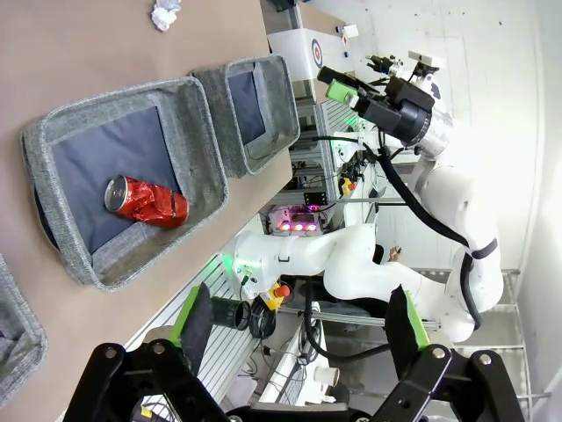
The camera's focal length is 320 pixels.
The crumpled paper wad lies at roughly 20 inches from the camera.
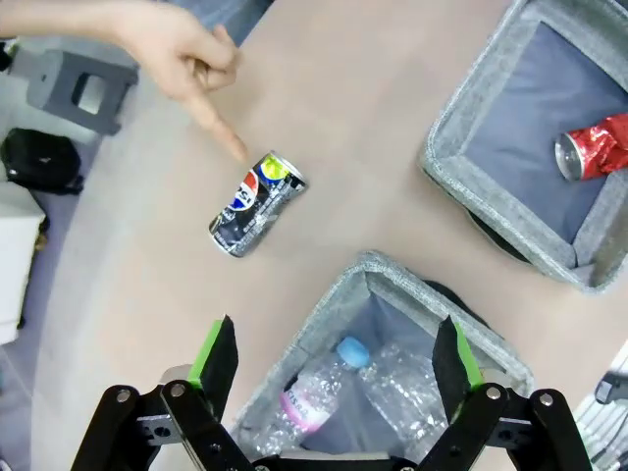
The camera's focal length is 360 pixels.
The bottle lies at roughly 15 inches from the camera.
